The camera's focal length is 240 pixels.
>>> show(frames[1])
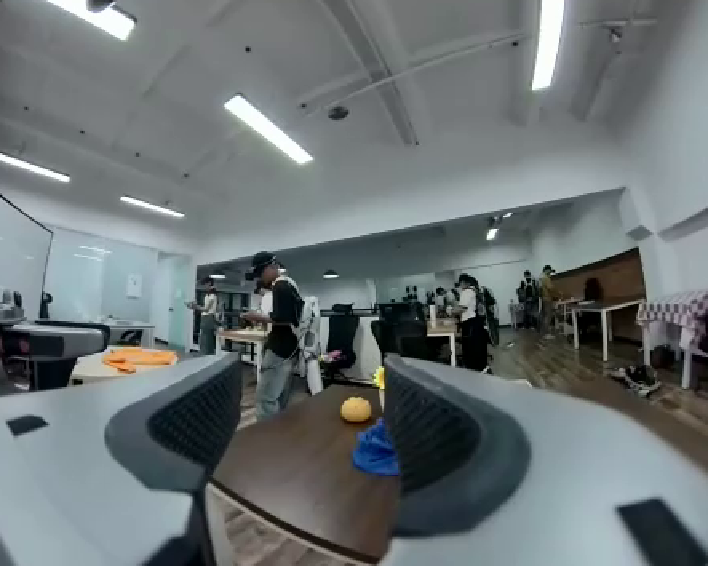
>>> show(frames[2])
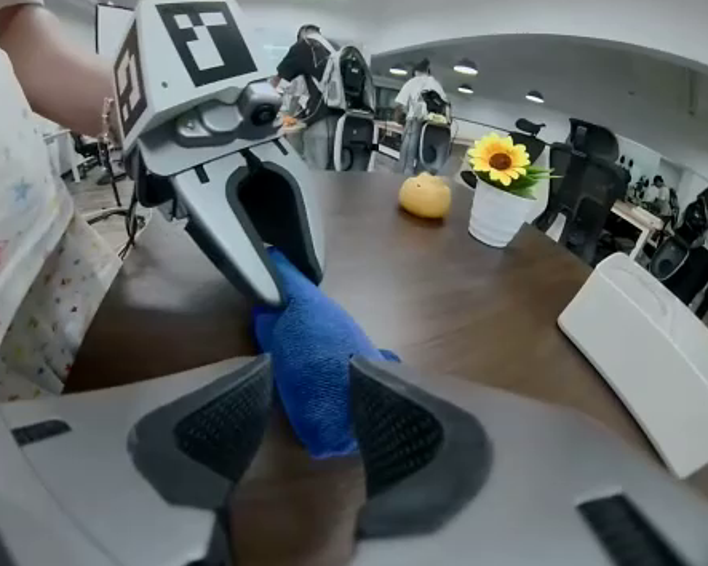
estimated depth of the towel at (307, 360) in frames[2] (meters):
0.12
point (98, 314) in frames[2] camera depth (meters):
0.15
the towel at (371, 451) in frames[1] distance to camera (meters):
0.56
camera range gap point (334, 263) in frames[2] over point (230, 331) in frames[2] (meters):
0.10
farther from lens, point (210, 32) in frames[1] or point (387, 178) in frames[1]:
point (387, 178) in frames[1]
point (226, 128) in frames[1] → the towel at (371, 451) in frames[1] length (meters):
3.79
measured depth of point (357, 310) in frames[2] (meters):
0.24
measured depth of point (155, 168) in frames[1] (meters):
3.11
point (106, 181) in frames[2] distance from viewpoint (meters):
1.84
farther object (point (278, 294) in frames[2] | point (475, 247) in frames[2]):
point (475, 247) in frames[2]
